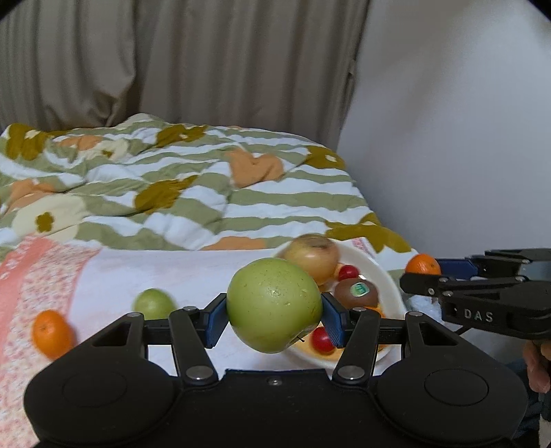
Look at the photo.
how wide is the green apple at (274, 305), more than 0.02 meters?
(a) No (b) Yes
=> b
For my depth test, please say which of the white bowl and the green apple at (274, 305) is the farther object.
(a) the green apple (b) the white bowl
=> b
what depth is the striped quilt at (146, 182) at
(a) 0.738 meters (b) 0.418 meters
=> a
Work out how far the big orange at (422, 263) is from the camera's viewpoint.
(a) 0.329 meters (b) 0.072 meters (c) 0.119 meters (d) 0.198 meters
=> d
